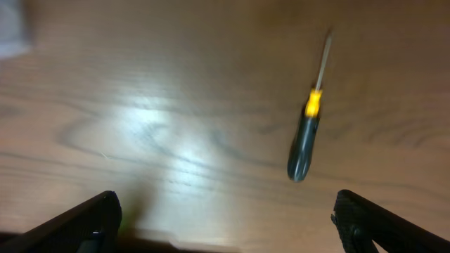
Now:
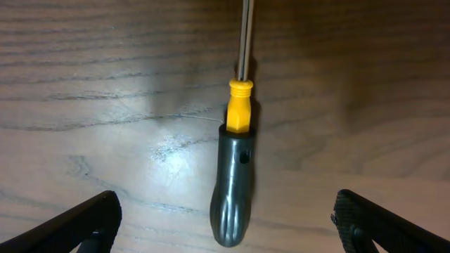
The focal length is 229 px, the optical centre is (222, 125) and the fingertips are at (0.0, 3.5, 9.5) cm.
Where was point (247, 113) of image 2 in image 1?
[317, 108]
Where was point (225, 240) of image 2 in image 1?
[297, 177]
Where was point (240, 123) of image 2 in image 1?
[314, 112]
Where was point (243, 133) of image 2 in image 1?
[314, 118]
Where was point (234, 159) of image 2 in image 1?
[308, 130]
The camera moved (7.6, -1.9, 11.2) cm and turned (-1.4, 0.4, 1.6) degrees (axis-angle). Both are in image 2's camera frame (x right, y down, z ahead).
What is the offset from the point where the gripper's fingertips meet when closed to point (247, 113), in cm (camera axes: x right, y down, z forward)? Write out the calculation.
Same point in image 1: (317, 108)
Lens distortion: small
Without the rotation = (317, 108) rotated by (1.4, -0.4, -1.6) degrees = (315, 100)
Parallax in x = 315 - 247 = 68 px
Pixels from centre = 315 - 222 = 93 px
Depth = (focal length * move right - pixels from centre * move ahead) / parallax = (229 * 7.6 - 93 * 11.2) / 68 = (1740.4 - 1041.6) / 68 = 698.8 / 68 = 10.3 cm
Right of the camera = (x - centre x) * depth / focal length = (247 - 222) * 10.3 / 229 = 1.1 cm
Down from the camera = (y - centre y) * depth / focal length = (113 - 125) * 10.3 / 229 = -0.5 cm
Offset = (right, down, depth) - fingertips = (1.1, -0.5, 10.3) - (0.0, 3.5, 9.5) = (1.1, -4.0, 0.8) cm
Is that point where the fingertips would close? no
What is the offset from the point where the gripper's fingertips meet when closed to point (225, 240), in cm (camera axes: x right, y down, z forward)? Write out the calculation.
Same point in image 1: (297, 177)
Lens distortion: small
Without the rotation = (297, 177) rotated by (1.4, -0.4, -1.6) degrees = (296, 169)
Parallax in x = 296 - 225 = 71 px
Pixels from centre = 296 - 222 = 74 px
Depth = (focal length * move right - pixels from centre * move ahead) / parallax = (229 * 7.6 - 74 * 11.2) / 71 = (1740.4 - 828.8) / 71 = 911.6 / 71 = 12.8 cm
Right of the camera = (x - centre x) * depth / focal length = (225 - 222) * 12.8 / 229 = 0.2 cm
Down from the camera = (y - centre y) * depth / focal length = (240 - 125) * 12.8 / 229 = 6.4 cm
Offset = (right, down, depth) - fingertips = (0.2, 6.4, 12.8) - (0.0, 3.5, 9.5) = (0.2, 2.9, 3.3) cm
Is that point where the fingertips would close? no
